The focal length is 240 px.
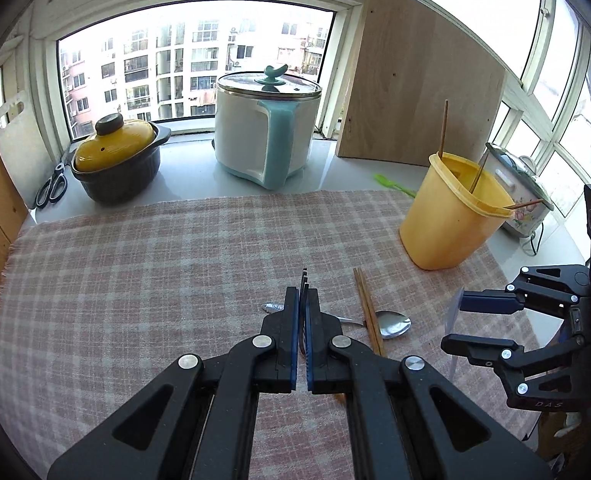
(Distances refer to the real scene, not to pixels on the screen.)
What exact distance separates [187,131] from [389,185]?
0.441m

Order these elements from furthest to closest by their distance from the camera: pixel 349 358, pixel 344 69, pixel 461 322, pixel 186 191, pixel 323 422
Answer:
1. pixel 344 69
2. pixel 186 191
3. pixel 461 322
4. pixel 323 422
5. pixel 349 358

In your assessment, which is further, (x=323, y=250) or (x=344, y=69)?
(x=344, y=69)

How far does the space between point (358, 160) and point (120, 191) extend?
1.518ft

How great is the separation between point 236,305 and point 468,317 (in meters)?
0.318

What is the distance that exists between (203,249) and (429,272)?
0.314m

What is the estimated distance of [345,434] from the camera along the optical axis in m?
0.163

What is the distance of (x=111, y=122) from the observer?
0.770ft

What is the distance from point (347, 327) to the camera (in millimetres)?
239

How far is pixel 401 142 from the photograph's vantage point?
48.3 centimetres

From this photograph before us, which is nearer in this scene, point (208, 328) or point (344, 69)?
point (208, 328)

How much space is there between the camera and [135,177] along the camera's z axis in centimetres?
28.4

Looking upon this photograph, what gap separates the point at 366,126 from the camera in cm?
43.7

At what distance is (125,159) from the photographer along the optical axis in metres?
0.248

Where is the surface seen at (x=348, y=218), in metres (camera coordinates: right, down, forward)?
(0.079, -0.032, 0.348)

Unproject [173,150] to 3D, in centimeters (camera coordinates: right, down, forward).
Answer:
(-24.7, -17.9, 40.5)

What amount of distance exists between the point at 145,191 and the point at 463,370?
1.736 ft

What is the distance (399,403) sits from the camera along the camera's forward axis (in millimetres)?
59

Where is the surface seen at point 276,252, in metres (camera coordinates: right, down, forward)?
(-0.023, 0.015, 0.288)

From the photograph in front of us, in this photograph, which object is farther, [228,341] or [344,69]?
[344,69]

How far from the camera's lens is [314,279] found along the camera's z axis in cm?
27.2

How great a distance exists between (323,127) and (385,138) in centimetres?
15.2

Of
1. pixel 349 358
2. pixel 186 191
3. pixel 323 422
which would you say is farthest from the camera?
pixel 186 191
